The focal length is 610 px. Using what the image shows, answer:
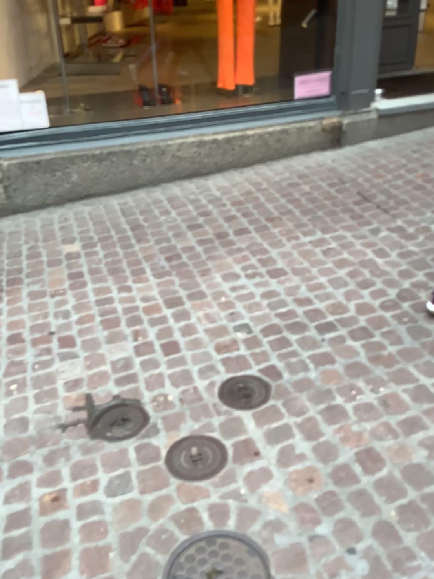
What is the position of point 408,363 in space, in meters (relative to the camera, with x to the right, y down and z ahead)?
(0.74, 0.29, 2.40)

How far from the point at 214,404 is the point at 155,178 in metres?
2.21

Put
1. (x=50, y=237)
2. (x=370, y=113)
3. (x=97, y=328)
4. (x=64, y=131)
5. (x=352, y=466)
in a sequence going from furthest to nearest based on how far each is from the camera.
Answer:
(x=370, y=113) → (x=64, y=131) → (x=50, y=237) → (x=97, y=328) → (x=352, y=466)

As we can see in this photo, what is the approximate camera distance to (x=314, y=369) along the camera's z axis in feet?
7.96

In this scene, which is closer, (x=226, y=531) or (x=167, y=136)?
(x=226, y=531)

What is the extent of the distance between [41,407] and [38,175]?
6.53 ft

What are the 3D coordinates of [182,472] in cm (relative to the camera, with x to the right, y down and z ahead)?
(-11, 59, 203)

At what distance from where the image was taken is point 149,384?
242 cm

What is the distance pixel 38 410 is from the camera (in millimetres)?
2336

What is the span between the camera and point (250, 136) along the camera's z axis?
428 cm

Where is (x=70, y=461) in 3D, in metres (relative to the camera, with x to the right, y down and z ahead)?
(-0.50, 0.58, 2.10)

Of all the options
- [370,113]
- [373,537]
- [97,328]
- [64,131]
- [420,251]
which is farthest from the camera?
[370,113]

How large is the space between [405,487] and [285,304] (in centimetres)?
110

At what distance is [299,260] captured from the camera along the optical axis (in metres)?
3.15

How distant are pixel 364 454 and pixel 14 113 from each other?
9.93 feet

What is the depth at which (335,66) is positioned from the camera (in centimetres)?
433

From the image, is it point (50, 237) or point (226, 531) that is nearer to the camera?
point (226, 531)

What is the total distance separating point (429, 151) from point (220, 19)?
1.76m

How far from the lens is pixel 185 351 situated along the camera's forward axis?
258 cm

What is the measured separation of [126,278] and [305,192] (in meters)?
1.37

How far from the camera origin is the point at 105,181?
13.2ft

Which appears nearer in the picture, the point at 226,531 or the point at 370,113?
the point at 226,531

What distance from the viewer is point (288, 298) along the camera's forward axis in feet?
9.37
